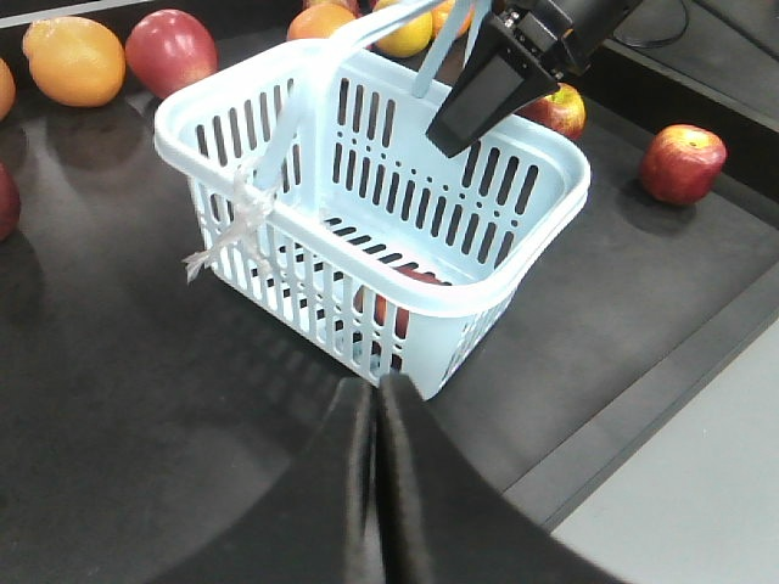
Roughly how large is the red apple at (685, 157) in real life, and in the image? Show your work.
True size: about 7.9 cm
Edges: (663, 201), (700, 128)
Apparent size = sqrt((700 - 663)^2 + (201 - 128)^2) = 82 px
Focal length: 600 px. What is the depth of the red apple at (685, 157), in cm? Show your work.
Depth = focal length * true size / apparent size = 600 * 7.9 / 82 = 57.8 cm
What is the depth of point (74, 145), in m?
0.627
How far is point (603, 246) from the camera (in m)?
0.577
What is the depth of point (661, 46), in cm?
74.6
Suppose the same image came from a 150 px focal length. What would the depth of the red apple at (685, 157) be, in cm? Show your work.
Depth = focal length * true size / apparent size = 150 * 7.9 / 82 = 14.5 cm
